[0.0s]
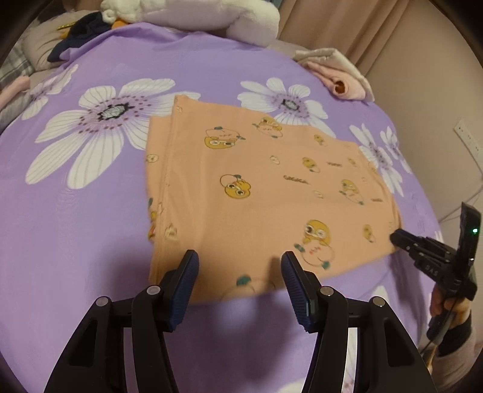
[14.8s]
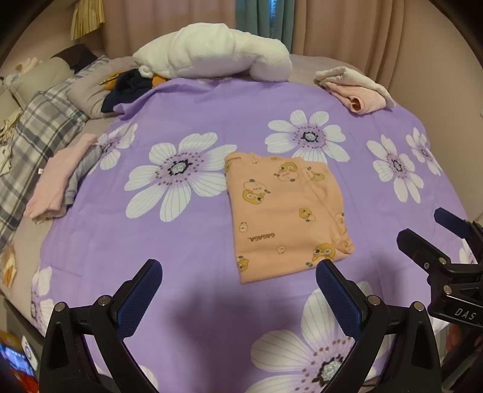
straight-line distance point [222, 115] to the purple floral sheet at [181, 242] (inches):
15
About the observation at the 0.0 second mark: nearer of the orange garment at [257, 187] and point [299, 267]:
point [299, 267]
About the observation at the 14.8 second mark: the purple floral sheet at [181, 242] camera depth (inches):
11
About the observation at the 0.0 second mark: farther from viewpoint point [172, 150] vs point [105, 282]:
point [172, 150]
